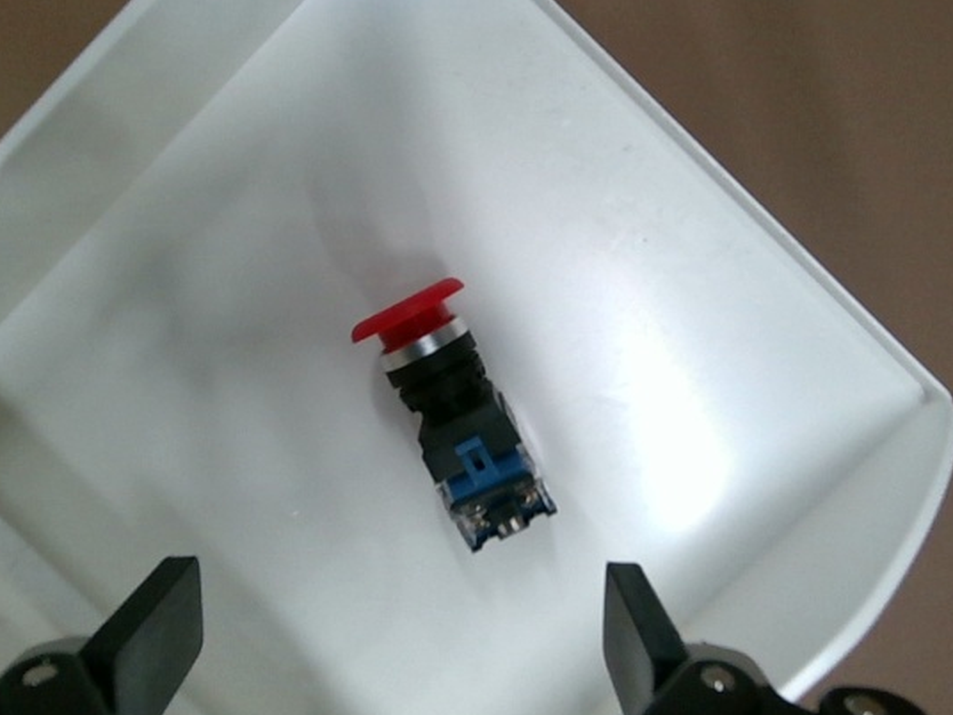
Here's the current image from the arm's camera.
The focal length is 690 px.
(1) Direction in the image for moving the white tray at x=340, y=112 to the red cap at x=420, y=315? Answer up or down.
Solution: down
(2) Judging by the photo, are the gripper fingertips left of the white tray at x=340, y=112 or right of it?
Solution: right
